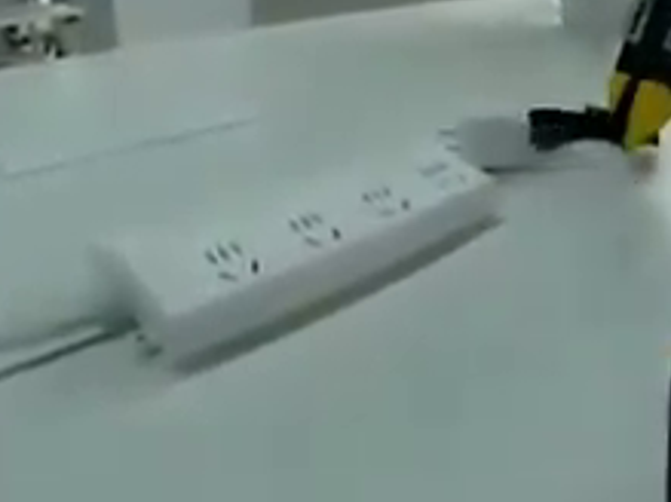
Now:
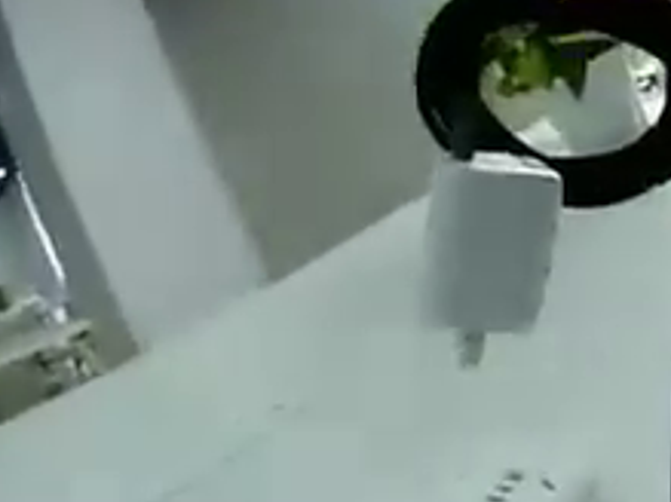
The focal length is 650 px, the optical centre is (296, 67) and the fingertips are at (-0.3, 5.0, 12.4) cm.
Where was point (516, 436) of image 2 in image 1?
[407, 167]
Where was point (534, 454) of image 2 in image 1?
[407, 183]
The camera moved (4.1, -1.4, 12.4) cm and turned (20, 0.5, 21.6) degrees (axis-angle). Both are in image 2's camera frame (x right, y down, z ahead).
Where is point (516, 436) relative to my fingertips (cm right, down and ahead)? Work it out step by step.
In image 1: (407, 167)
Lens distortion: too large to triangulate
Estimated depth ~ 27.5 cm
Right of the camera ~ 11.1 cm
Down from the camera ~ 18.5 cm
Offset = (right, down, depth) - fingertips = (11.1, 18.5, 27.5) - (-0.3, 5.0, 12.4) = (11.4, 13.5, 15.1) cm
Would closing now pinch that exact spot? no
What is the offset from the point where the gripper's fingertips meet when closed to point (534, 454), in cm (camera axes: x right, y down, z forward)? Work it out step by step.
In image 1: (407, 183)
Lens distortion: too large to triangulate
Estimated depth ~ 20.1 cm
Right of the camera ~ 9.0 cm
Down from the camera ~ 14.6 cm
Offset = (right, down, depth) - fingertips = (9.0, 14.6, 20.1) - (-0.3, 5.0, 12.4) = (9.3, 9.6, 7.7) cm
Would closing now pinch that exact spot? no
